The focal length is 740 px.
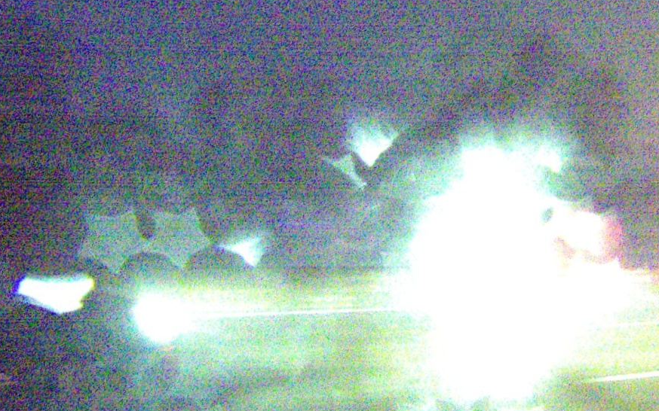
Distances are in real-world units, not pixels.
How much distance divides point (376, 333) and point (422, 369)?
295 centimetres

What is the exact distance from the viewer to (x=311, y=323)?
39.4ft

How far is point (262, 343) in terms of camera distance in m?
9.91

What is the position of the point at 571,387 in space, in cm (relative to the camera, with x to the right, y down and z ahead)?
(249, 180, 733)

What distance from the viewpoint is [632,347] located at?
9.84 meters

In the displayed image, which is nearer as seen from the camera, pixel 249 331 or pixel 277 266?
pixel 249 331

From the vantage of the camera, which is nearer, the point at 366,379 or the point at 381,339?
the point at 366,379

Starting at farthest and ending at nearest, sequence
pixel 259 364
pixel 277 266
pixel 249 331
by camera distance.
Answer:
pixel 277 266
pixel 249 331
pixel 259 364

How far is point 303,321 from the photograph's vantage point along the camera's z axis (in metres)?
12.4

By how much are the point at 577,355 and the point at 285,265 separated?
413 inches

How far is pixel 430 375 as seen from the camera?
313 inches

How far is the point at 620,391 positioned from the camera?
23.0ft

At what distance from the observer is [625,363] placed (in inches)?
331

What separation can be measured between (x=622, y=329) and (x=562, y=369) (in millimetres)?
4320

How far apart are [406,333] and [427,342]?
2.36 ft

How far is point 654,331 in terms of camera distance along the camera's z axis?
36.9ft

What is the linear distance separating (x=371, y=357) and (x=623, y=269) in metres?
13.8

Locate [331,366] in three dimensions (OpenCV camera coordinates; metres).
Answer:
(0.03, 1.76, 8.37)

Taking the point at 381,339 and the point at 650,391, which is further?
the point at 381,339

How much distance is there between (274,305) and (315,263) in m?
4.08

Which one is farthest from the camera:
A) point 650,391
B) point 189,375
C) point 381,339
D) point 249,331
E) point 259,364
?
point 249,331

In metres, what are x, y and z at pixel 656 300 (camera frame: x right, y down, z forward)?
(7.87, 2.20, 17.12)

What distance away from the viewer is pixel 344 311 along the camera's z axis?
14.0 metres
